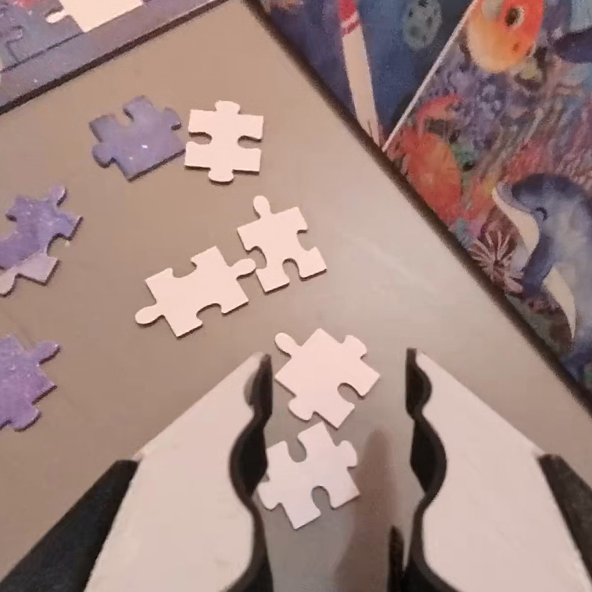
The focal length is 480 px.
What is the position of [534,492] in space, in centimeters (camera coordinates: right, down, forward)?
(4.2, 3.4, 7.4)

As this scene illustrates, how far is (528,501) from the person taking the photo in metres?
0.07

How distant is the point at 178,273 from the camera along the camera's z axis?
204mm

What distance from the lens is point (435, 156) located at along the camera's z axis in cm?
20.3

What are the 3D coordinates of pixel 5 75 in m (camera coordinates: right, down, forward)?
(-0.119, -0.086, 0.242)

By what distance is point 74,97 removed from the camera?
24.0 cm

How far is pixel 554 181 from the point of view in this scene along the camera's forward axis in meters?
0.17

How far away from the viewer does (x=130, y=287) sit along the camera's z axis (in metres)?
0.20

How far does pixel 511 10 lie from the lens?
17.4 cm

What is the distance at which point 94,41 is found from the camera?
0.819 ft

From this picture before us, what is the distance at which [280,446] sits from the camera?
0.565 ft

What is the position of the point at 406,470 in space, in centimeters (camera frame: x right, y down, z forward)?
(4.2, 6.6, 16.8)
